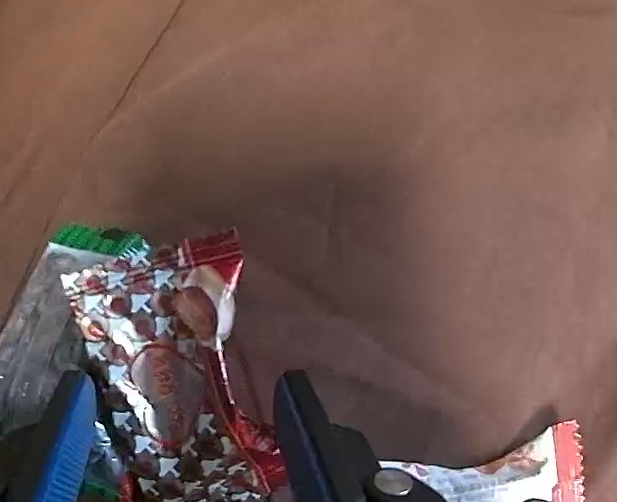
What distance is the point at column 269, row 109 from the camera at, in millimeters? 179mm.
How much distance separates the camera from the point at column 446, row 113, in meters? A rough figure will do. 0.18m.
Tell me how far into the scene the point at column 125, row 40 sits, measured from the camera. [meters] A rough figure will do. 0.19m.
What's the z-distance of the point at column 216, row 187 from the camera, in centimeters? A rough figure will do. 17cm.
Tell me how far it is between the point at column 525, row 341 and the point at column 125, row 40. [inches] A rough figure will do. 7in.
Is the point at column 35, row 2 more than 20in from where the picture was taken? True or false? False.
